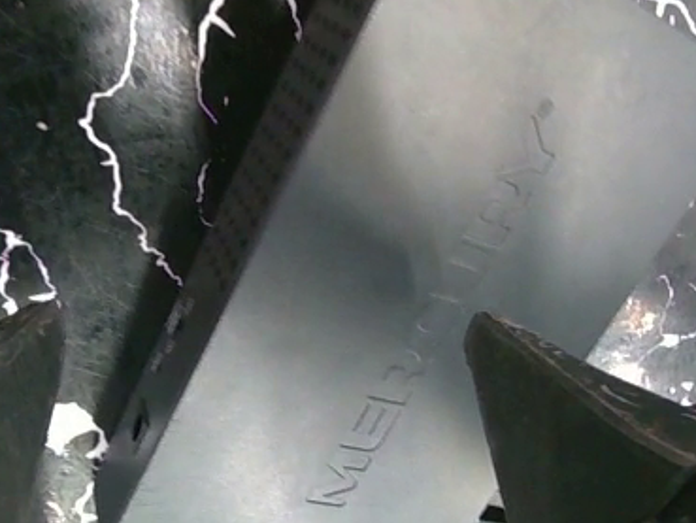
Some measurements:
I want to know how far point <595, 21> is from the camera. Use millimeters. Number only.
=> 141
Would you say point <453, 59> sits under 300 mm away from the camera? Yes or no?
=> yes
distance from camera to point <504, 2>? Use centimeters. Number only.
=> 13.4
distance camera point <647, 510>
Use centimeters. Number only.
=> 8.6
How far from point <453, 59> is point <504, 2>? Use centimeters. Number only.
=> 1.3
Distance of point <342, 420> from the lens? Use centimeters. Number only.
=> 16.9
